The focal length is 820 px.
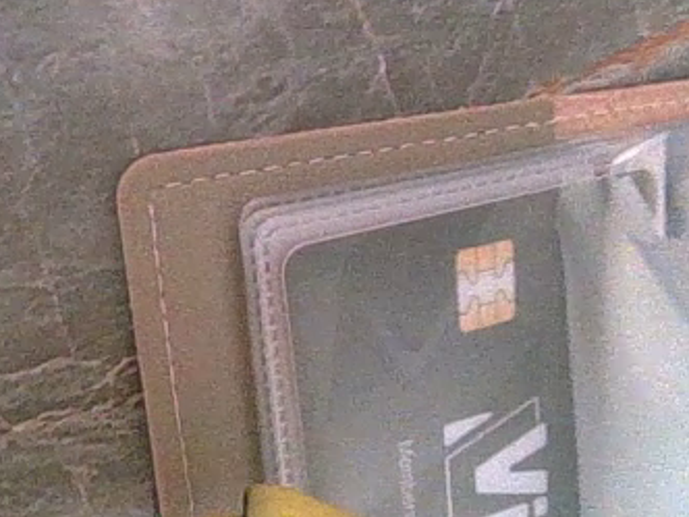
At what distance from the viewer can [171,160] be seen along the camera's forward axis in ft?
0.308

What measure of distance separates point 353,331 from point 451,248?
0.67 inches

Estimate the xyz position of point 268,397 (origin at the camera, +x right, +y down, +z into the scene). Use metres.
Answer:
(-0.010, 0.018, 0.108)

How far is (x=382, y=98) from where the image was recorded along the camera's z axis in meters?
0.103

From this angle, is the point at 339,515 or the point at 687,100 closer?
the point at 339,515

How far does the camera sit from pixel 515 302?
0.117 m

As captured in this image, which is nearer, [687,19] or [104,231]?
[104,231]

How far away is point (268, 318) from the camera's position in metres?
0.105

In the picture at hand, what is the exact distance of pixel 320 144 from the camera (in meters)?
0.102

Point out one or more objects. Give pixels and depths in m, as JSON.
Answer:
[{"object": "unfolded tan-brown card holder", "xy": [187, 358], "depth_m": 0.102}, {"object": "grey chip card", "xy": [411, 358], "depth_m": 0.113}]

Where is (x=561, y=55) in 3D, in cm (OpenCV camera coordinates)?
(2.9, -2.7, 11.3)

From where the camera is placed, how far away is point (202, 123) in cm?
9.4

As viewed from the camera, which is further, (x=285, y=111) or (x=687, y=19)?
(x=687, y=19)

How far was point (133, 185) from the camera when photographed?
93mm

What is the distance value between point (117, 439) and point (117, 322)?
1.6cm

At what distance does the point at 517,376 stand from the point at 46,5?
0.081 m

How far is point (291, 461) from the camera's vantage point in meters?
0.111

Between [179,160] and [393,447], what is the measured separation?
5.1 cm
